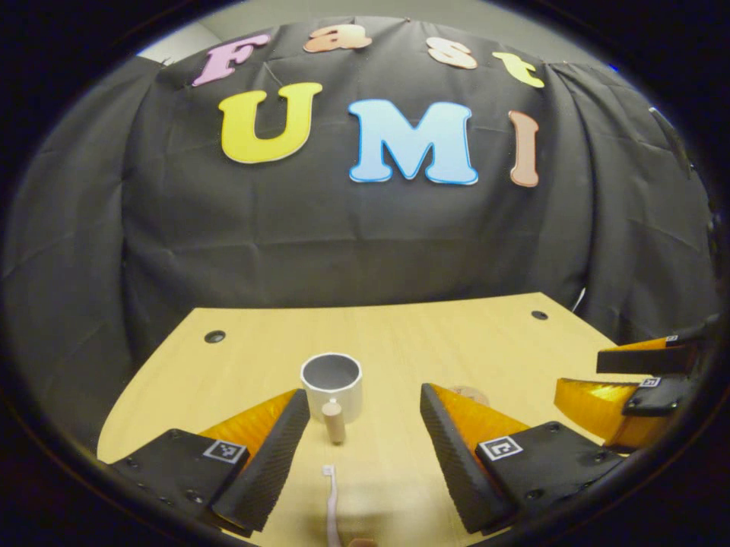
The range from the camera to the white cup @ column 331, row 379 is 0.344 meters.
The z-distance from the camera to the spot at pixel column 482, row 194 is 0.657 meters.
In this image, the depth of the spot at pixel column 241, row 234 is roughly 0.633 meters.
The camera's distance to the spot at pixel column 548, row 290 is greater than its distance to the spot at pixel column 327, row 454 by 0.475 meters.
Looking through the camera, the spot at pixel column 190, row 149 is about 0.508 meters away.
